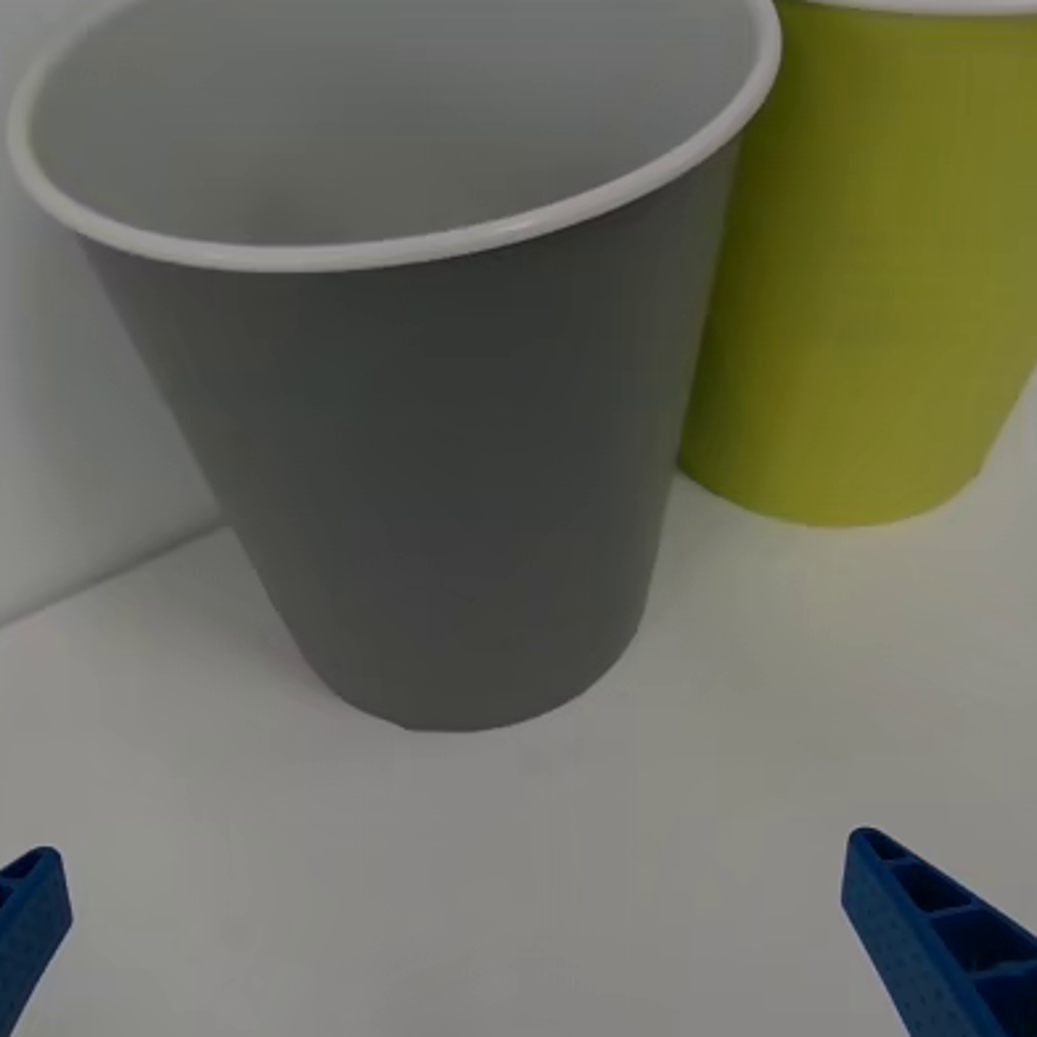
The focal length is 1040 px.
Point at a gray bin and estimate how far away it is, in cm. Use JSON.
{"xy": [429, 279], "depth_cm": 22.7}
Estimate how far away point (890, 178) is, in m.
0.324
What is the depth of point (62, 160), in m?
0.287
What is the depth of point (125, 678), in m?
0.436
